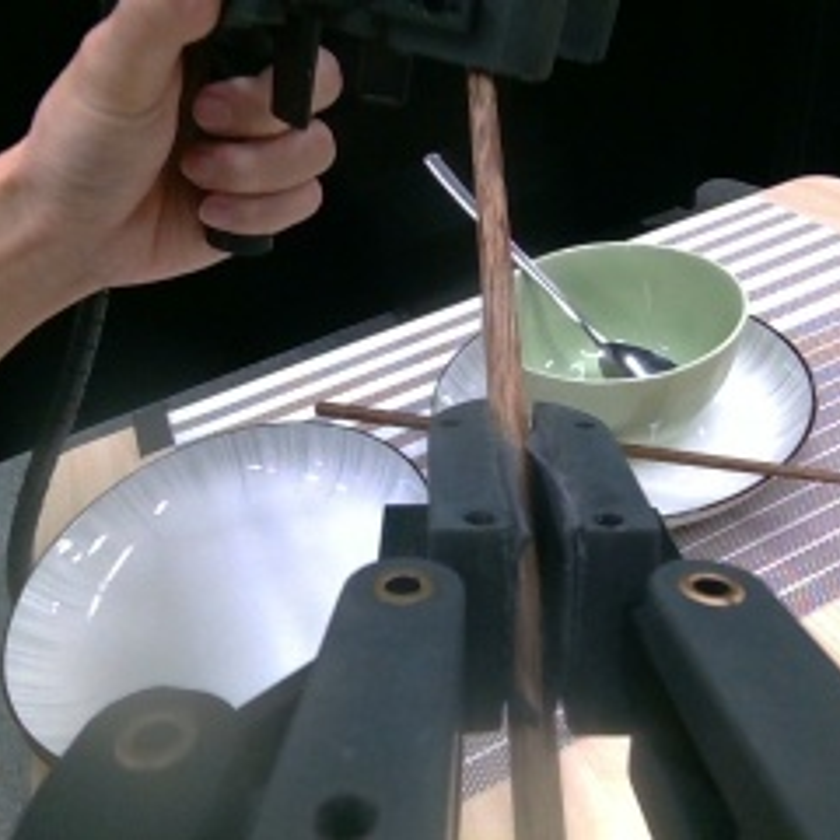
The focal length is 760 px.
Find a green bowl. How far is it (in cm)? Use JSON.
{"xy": [663, 302], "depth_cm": 38.7}
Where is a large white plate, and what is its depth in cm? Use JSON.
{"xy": [183, 586], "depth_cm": 33.8}
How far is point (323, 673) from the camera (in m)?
0.060
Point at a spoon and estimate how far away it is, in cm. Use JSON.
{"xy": [628, 358], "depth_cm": 37.6}
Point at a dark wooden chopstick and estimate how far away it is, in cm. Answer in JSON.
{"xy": [327, 411], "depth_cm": 38.5}
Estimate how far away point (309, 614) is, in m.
0.321
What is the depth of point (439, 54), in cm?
18.2
